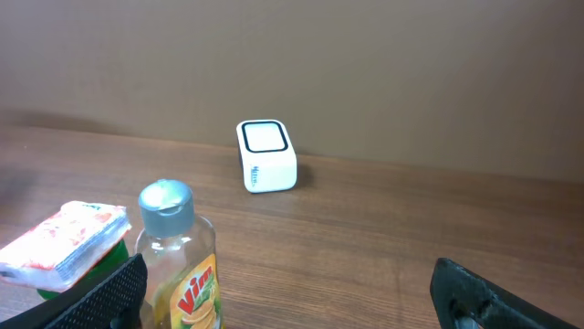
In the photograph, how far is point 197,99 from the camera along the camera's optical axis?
0.635 meters

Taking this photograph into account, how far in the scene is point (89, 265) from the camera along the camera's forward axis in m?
0.220

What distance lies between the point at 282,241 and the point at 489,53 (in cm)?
46.8

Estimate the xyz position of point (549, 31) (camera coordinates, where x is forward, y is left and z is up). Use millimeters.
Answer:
(472, -419, 212)

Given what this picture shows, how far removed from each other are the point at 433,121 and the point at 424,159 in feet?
0.269

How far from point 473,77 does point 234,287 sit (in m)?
0.521

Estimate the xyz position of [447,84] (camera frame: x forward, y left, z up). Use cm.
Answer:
(53.3, -28.8, 14.4)

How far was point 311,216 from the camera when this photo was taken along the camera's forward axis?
44.2 centimetres

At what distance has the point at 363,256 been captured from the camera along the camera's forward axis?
369mm

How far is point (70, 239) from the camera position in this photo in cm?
21.4

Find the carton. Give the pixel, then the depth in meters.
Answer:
(64, 239), 0.213 meters

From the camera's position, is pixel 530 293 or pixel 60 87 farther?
pixel 60 87

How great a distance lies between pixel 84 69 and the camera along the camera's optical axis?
653mm

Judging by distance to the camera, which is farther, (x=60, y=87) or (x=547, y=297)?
(x=60, y=87)

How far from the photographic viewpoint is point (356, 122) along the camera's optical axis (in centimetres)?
59.6

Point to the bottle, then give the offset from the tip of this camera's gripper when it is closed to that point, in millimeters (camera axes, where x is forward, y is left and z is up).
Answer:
(178, 260), offset (94, 70, -27)

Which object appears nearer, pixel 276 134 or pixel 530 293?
pixel 530 293

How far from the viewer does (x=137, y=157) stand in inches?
23.65

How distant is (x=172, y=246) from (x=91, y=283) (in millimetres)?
119

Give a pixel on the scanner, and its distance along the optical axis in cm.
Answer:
(265, 156), 48.4 cm
